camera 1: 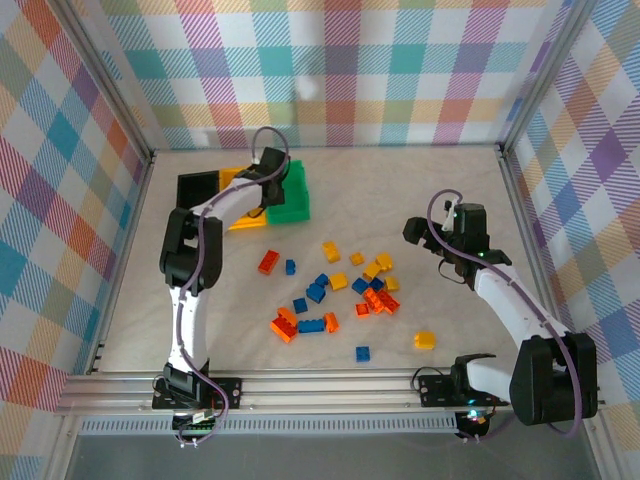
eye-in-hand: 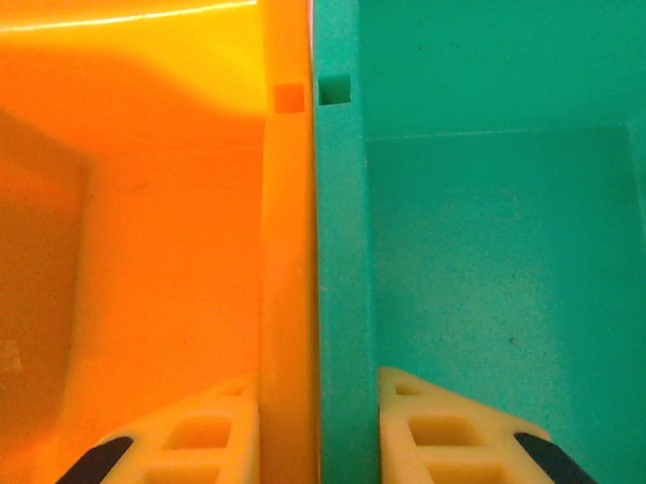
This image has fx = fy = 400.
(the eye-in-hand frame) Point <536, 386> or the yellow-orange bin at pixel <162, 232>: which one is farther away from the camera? Comparing point <536, 386> with the yellow-orange bin at pixel <162, 232>, the object at greater depth is the yellow-orange bin at pixel <162, 232>.
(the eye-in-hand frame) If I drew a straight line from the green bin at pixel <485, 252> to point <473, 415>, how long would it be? The straight-line distance between the green bin at pixel <485, 252> and point <473, 415> is 9.4 cm.
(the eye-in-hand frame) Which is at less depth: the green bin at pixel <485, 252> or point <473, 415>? Looking at the green bin at pixel <485, 252> and point <473, 415>, what sits nearer the lens is point <473, 415>.
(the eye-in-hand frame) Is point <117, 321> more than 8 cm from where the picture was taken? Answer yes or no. Yes
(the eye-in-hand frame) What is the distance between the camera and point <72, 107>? Relative to the camera, point <72, 107> sits at a depth of 14.2 cm.
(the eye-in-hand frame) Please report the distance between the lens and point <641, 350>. The range from the camera to point <641, 350> is 13.7 cm.
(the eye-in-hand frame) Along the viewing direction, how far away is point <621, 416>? The camera sees point <621, 416> at a depth of 13.4 cm.
